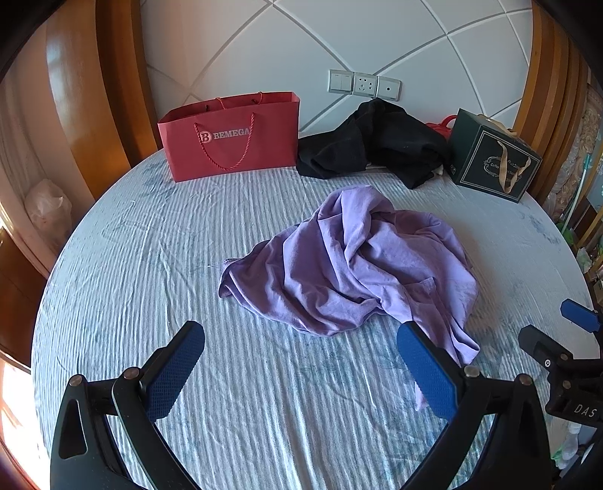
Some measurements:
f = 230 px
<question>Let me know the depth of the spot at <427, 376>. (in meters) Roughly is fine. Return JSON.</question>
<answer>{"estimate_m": 0.07}</answer>
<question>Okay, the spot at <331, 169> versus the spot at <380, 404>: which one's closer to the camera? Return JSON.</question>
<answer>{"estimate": "spot at <380, 404>"}</answer>
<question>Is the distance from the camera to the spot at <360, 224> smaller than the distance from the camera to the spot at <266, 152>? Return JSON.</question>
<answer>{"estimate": true}</answer>
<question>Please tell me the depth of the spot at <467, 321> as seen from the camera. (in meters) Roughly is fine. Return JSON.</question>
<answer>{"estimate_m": 0.25}</answer>
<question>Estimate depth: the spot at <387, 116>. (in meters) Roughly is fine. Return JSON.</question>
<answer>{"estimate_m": 0.43}</answer>
